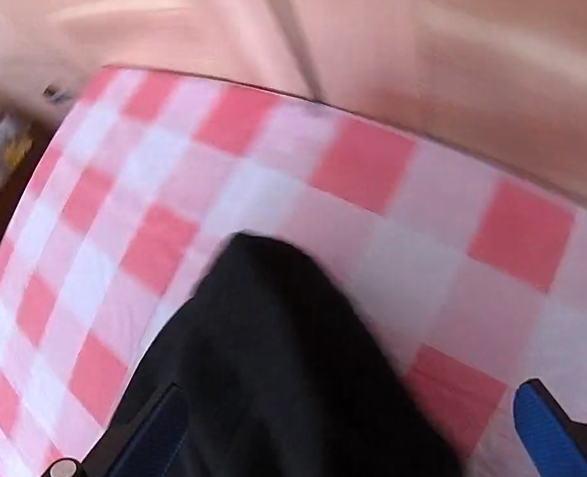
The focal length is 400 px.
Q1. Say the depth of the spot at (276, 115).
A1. 0.291 m

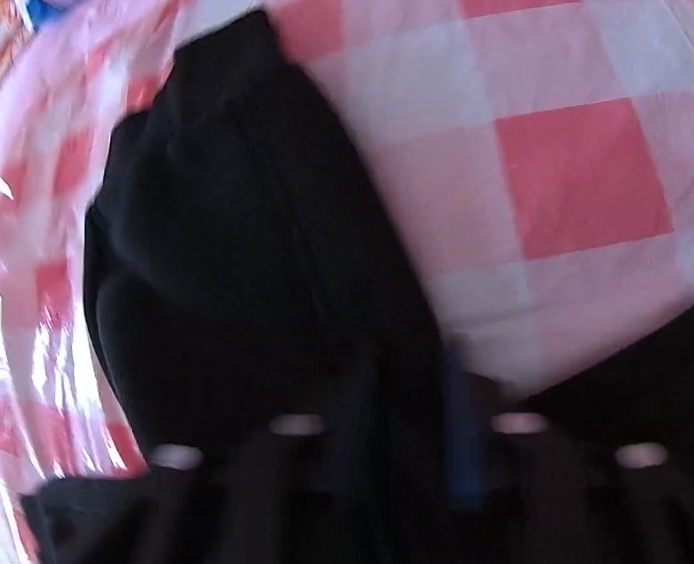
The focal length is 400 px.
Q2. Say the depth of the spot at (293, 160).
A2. 0.154 m

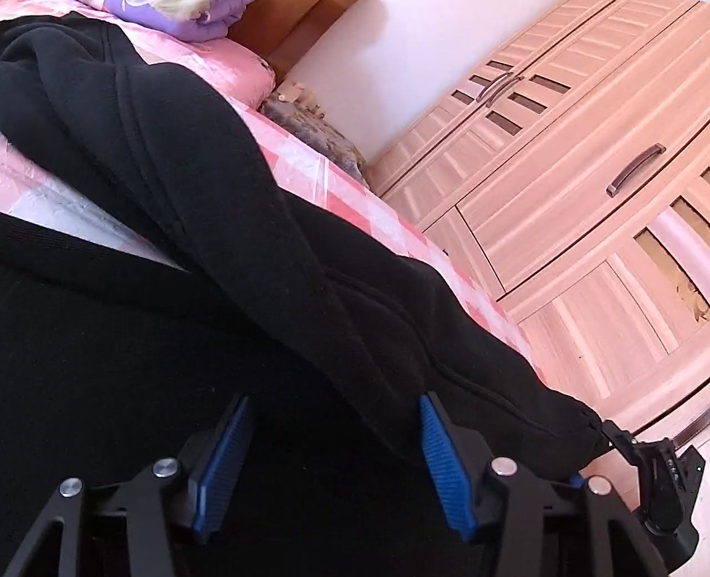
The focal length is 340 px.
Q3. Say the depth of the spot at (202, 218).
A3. 0.114 m

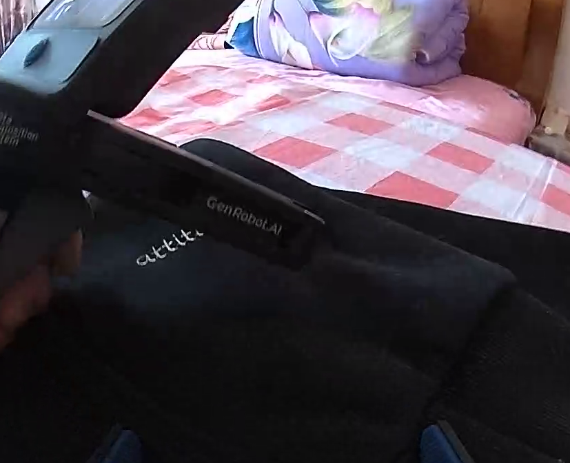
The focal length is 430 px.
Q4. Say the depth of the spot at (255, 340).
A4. 0.137 m

